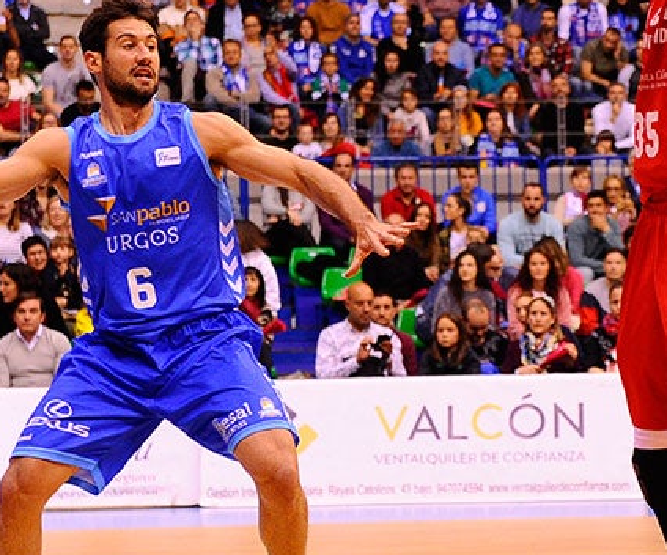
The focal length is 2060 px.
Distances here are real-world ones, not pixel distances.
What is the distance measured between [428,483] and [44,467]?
25.0ft

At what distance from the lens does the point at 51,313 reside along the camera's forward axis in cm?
1513

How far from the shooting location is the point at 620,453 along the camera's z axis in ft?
44.7

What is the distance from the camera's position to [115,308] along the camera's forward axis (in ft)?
20.8

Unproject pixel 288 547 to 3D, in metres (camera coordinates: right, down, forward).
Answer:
(-0.14, 0.82, 6.31)

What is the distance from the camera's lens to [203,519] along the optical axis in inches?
508

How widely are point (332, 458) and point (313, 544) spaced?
2.44m

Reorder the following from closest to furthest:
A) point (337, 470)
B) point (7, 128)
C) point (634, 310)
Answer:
point (634, 310)
point (337, 470)
point (7, 128)

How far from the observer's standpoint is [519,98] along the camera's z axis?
63.5 feet

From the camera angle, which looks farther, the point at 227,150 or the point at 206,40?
the point at 206,40

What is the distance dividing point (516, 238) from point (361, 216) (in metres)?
10.9

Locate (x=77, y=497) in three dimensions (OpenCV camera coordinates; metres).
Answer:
(-1.69, 1.46, 13.67)

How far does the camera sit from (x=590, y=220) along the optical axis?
16.8m

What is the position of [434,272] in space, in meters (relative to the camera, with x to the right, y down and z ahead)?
(0.81, -0.04, 16.42)

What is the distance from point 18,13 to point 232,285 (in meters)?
13.6

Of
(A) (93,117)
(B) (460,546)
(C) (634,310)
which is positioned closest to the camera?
(C) (634,310)

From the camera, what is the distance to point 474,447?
44.6ft

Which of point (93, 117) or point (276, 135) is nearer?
point (93, 117)

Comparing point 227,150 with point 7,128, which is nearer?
point 227,150

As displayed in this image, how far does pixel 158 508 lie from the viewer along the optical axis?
13.7 meters

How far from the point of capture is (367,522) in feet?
40.5

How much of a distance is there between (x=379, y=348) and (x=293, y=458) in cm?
837

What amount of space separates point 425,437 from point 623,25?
867cm
